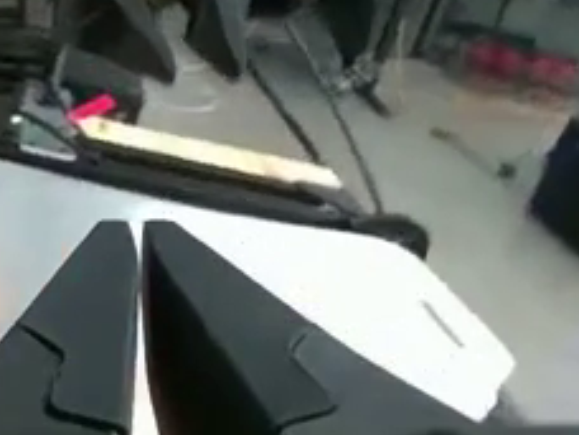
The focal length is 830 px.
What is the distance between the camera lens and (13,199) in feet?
1.76

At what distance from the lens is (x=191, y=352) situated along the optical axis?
0.08m

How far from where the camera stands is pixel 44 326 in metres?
0.07

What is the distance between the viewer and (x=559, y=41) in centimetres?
376.8

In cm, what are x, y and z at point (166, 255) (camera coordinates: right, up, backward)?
(-1.4, -0.4, -9.2)

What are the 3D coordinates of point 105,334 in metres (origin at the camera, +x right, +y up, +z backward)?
(-0.016, -0.010, -0.072)

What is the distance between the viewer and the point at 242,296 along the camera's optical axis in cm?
8.4

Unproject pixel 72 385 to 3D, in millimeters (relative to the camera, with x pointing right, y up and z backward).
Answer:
(-17, -13, -63)

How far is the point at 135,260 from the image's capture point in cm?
9.1

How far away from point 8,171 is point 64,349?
0.53 m

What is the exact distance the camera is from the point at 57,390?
0.203ft

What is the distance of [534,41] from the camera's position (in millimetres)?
3756

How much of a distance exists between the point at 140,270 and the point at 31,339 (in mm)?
25

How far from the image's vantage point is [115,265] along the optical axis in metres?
0.09
